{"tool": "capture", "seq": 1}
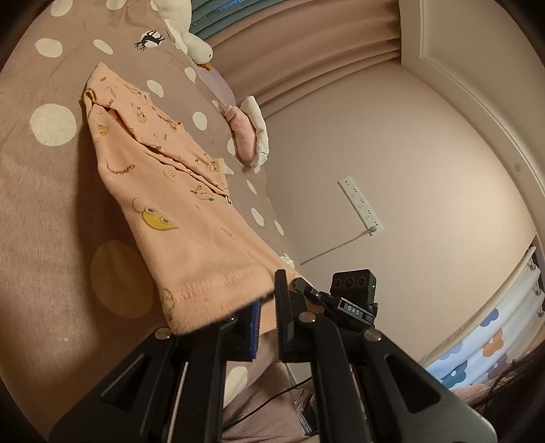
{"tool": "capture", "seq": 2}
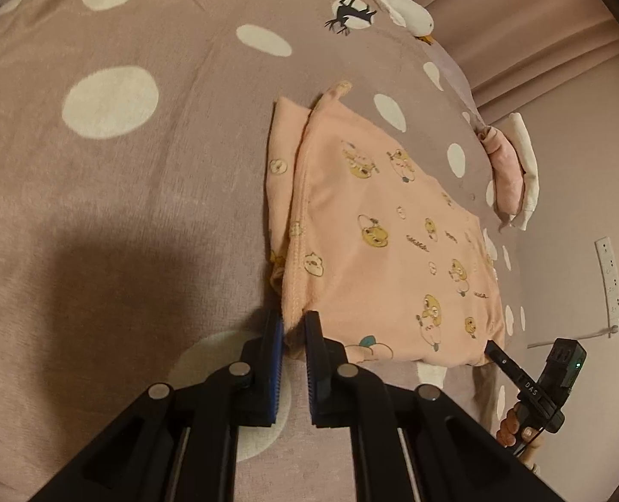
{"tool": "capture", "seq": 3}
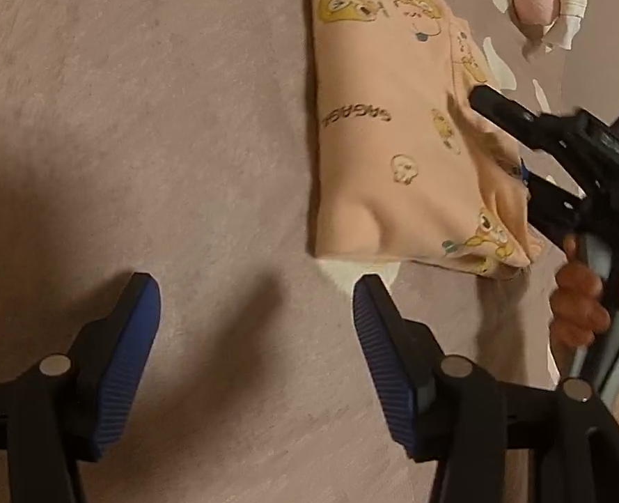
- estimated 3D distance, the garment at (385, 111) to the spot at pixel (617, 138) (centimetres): 12
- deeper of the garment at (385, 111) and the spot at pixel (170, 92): garment at (385, 111)
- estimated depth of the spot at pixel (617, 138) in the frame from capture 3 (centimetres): 17
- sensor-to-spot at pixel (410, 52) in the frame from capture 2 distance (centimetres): 33
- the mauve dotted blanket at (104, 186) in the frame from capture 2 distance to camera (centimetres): 10
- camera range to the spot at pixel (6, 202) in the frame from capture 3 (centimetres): 10
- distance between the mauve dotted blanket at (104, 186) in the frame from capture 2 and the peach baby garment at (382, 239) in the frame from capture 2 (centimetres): 18
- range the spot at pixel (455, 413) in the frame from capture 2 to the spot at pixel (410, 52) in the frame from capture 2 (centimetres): 49
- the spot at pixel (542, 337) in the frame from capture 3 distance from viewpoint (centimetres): 36
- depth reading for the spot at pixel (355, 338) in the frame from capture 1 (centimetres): 7
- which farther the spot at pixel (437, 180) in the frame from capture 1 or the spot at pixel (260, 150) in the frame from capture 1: spot at pixel (437, 180) in the frame from capture 1
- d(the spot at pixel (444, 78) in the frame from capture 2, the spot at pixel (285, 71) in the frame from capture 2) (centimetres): 41
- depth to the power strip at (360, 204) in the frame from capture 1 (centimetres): 120
